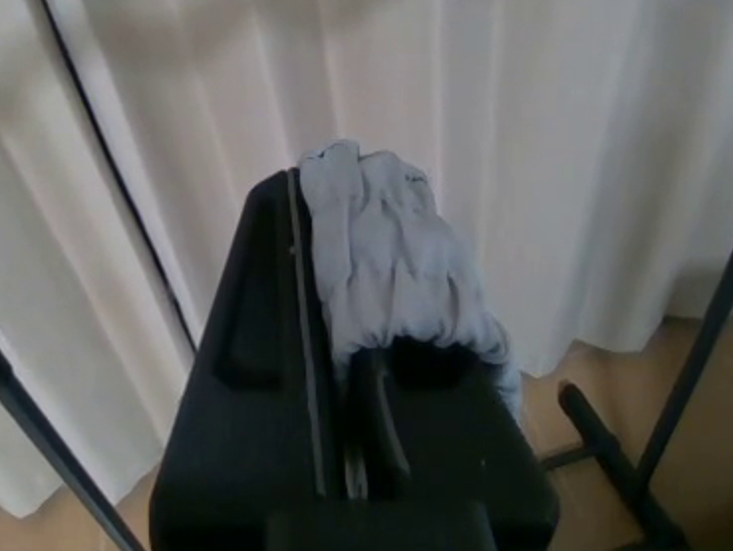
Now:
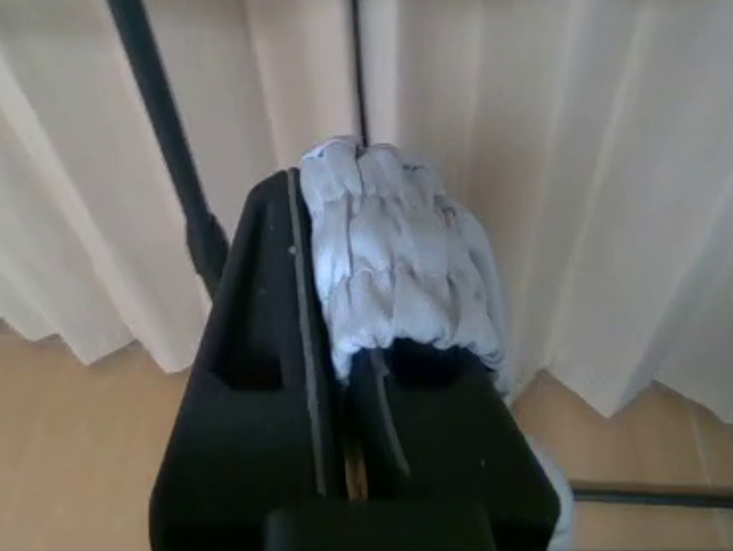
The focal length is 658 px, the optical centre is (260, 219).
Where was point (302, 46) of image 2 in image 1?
[48, 133]
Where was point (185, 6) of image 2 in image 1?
out of view
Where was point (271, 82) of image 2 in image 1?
[34, 177]
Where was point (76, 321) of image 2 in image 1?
out of view
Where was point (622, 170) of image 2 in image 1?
hidden
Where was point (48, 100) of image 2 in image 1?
out of view
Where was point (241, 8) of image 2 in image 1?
out of view
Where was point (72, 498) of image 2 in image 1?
out of view
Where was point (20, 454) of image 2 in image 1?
out of view
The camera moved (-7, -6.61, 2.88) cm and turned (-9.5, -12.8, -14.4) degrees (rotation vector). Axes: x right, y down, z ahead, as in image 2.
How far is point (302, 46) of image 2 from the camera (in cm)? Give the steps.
Match in image 1: (48, 133)
Lens distortion: small
With the camera's turn undone = (48, 133) rotated by (9.5, 12.8, 14.4) degrees = (237, -7)
Parallax in x = 237 − 302 = -65 px
Pixels from centre = 237 − 260 = -23 px
Depth = (focal length × move right − pixels from centre × move ahead) / parallax = (658 × (-7) − (-23) × 2.88) / (-65) = (-4606 − (-66.24)) / (-65) = -4539.76 / (-65) = 69.8 cm
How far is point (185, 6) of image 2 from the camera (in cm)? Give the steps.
Match in image 1: out of view, so can't triangulate
Estimated depth ≈ 67.9 cm
